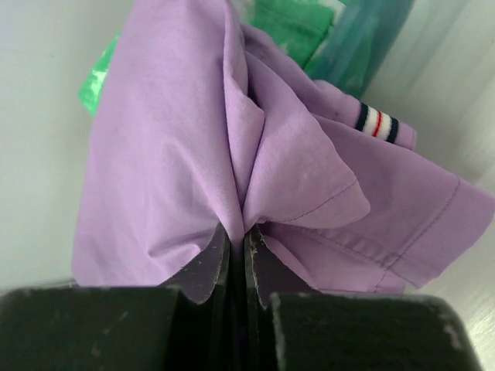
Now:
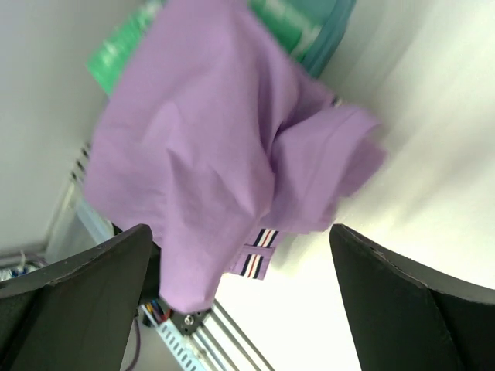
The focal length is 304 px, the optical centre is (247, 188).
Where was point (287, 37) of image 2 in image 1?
[310, 26]
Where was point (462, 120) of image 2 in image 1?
out of view
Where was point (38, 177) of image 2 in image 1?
[77, 212]
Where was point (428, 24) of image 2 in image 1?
out of view
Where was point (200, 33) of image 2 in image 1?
[152, 34]
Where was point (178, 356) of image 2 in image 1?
out of view
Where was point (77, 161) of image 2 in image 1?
hidden
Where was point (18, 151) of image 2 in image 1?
[54, 188]
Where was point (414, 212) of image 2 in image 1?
out of view
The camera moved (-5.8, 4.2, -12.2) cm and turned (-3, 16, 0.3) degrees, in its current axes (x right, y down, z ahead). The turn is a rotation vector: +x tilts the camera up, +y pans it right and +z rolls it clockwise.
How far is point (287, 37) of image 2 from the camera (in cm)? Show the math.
In image 1: (310, 26)
Lens distortion: small
Without the rotation = (310, 26) rotated by (3, -16, -0.3) degrees = (224, 8)
Parallax in x = 224 - 287 = -63 px
Pixels from centre = 224 - 247 = -23 px
Depth = (focal length * move right - pixels from centre * move ahead) / parallax = (304 * (-5.8) - (-23) * (-12.2)) / (-63) = (-1763.2 - 280.6) / (-63) = -2043.8 / (-63) = 32.4 cm
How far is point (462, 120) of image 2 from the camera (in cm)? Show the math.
In image 1: out of view, so can't triangulate
Depth ~ 28.1 cm
